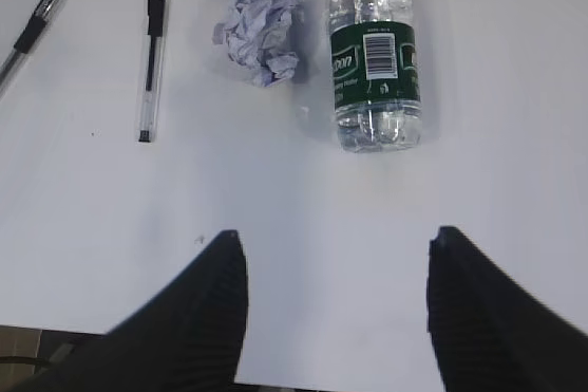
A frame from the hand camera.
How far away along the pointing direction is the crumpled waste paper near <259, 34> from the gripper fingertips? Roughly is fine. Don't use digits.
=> twenty-five centimetres
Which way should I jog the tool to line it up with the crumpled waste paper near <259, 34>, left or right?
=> left
